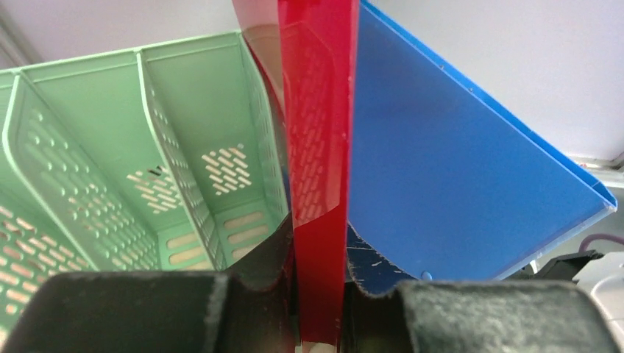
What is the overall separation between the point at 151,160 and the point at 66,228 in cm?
12.4

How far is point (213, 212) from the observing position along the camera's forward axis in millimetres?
451

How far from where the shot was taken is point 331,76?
2.36 inches

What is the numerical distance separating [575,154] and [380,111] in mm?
529

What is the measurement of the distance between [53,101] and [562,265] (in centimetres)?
47.0

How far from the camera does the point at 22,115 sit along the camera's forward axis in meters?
0.21

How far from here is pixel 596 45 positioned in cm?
40.9

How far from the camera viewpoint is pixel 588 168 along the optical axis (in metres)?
0.55

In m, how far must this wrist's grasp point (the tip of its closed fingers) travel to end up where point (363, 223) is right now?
0.12

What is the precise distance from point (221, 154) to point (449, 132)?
0.26m

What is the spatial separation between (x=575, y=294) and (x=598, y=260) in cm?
34.2

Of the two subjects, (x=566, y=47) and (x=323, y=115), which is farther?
(x=566, y=47)

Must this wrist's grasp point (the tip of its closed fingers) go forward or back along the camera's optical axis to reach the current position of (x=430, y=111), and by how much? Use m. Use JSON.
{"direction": "forward", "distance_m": 0.047}

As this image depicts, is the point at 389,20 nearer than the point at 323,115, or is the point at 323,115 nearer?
the point at 323,115

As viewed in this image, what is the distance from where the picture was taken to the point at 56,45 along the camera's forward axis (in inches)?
19.94

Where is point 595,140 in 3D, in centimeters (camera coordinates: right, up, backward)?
(46.9, 6.0, -53.0)

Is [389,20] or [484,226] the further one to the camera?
[389,20]

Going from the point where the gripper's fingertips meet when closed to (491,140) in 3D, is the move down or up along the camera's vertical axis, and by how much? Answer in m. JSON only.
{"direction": "up", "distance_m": 0.039}

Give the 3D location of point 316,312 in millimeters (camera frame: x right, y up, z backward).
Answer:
(0, -39, -90)

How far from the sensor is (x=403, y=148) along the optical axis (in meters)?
0.22

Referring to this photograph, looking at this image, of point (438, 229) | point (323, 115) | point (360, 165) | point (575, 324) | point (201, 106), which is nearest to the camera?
point (575, 324)

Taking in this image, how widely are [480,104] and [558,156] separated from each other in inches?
1.78

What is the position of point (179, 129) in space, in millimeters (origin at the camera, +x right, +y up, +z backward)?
(-138, 47, -318)

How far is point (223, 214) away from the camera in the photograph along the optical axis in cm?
45.9

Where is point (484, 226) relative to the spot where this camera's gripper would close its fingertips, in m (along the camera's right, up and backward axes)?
(0.097, -0.010, -0.034)

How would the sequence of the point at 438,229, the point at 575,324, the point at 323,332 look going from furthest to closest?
the point at 438,229 → the point at 323,332 → the point at 575,324

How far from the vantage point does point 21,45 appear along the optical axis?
50.2 cm
